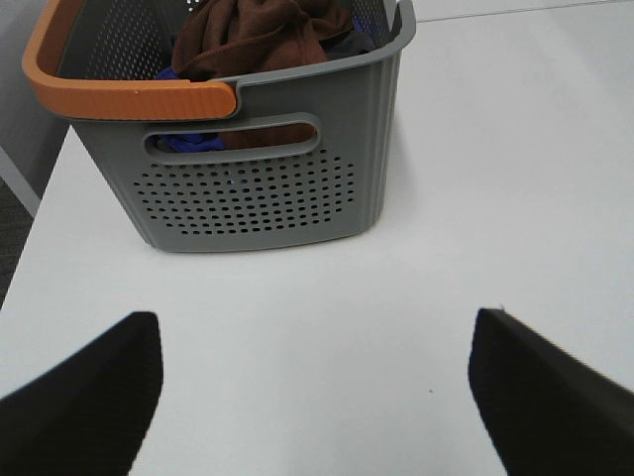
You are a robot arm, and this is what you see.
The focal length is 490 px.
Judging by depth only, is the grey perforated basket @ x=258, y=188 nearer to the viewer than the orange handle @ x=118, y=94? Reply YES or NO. NO.
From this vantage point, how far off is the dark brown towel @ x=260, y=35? 16.4 inches.
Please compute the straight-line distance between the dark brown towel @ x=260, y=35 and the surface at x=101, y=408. 14.9 inches.
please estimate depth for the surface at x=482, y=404 4.5 inches.
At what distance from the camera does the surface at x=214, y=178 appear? 14.5 inches.
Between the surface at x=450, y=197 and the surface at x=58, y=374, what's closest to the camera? The surface at x=58, y=374.
